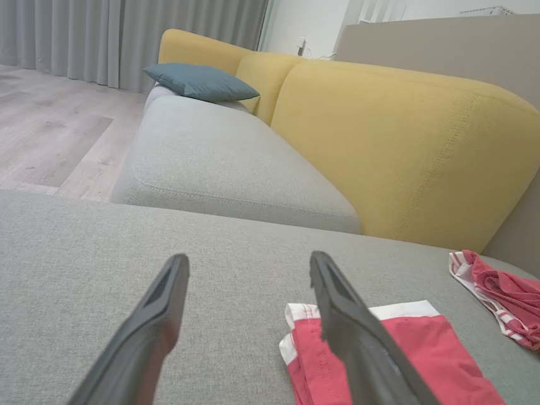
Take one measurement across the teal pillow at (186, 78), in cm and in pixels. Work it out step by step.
Real size ≈ 64.9 cm
Edges: (144, 69), (258, 95)
Size in the image = √((258 - 144)² + (95 - 69)²) = 117 px
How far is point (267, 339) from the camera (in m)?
0.258
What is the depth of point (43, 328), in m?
0.218
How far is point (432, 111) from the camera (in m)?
0.641
